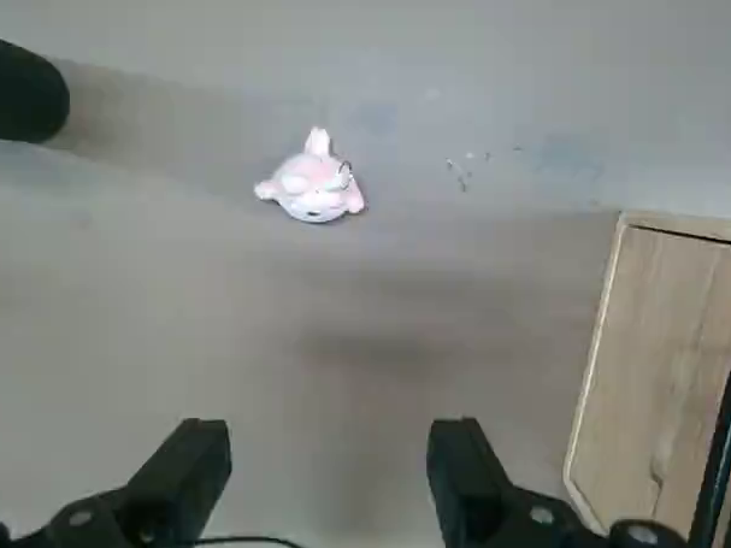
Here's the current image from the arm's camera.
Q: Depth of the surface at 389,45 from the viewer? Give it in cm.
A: 48.6 cm
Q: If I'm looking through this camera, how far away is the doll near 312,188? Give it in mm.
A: 441 mm
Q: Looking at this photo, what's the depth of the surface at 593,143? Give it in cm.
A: 49.8 cm
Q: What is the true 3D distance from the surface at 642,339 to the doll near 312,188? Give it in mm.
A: 346 mm
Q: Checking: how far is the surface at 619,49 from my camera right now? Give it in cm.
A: 48.1 cm
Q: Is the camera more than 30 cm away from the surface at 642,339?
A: Yes
